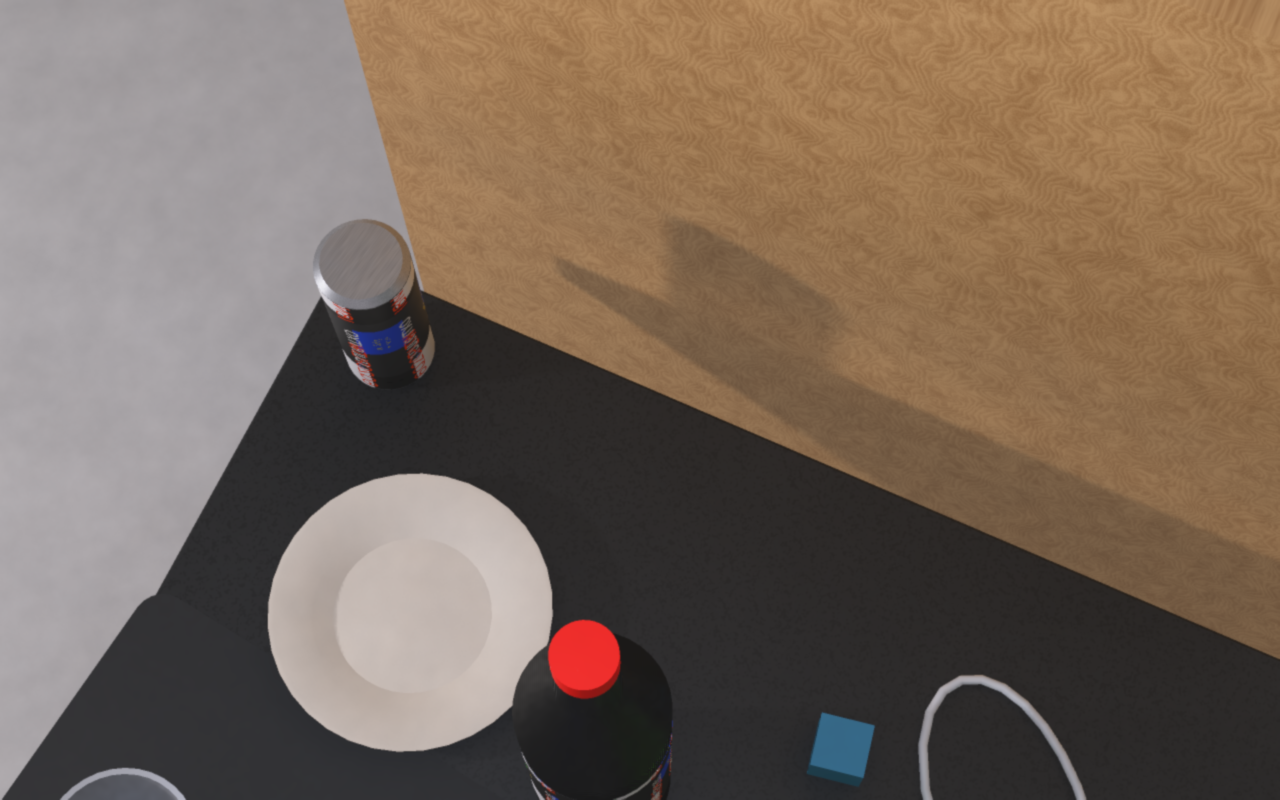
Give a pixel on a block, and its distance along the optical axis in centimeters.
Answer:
[840, 749], 113.0 centimeters

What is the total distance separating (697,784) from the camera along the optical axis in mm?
1154

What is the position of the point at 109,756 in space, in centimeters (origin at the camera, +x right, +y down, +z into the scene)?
(-29.7, 20.0, 116.2)

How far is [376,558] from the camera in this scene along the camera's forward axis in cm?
119.5

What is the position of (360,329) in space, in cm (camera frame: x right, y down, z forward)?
(-15.3, -3.9, 114.0)

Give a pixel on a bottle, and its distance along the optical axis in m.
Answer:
[594,718], 0.922 m

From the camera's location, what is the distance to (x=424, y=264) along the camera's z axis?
145.2 cm

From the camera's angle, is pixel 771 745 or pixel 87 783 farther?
pixel 771 745

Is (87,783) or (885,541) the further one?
(885,541)

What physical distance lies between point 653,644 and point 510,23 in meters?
0.360

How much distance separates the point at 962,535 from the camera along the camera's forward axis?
120.1 cm

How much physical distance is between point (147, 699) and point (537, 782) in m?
0.270

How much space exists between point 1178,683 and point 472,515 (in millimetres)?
411

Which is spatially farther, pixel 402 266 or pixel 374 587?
pixel 374 587

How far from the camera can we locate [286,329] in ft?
6.572

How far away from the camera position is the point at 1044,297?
107.4 centimetres

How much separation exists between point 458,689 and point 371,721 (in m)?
0.051

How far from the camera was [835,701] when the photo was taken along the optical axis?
1.169m

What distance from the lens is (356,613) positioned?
118.4cm
